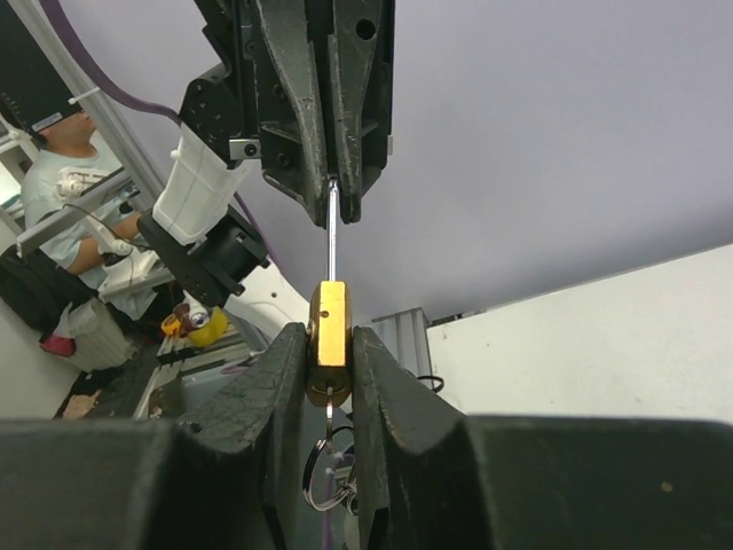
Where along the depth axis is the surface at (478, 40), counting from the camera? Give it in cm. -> It's about 62.2 centimeters away.
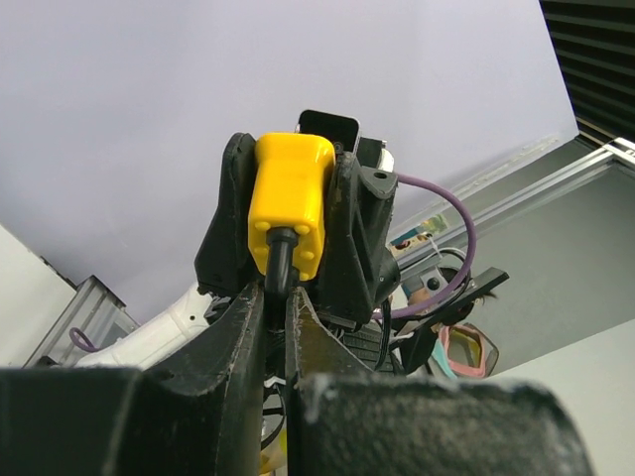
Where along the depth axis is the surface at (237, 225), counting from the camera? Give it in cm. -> It's about 16.5 centimeters away.
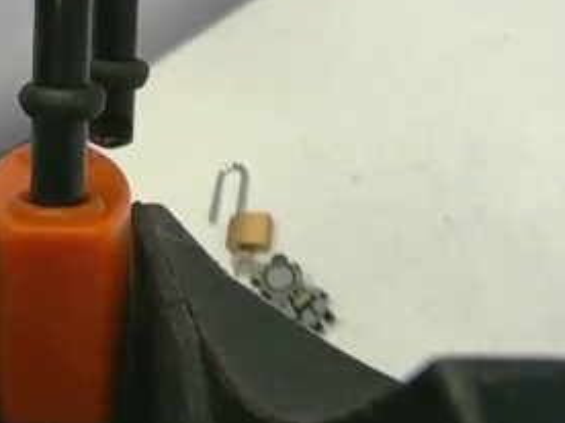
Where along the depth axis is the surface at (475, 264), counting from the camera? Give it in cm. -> It's about 59.3 centimeters away.
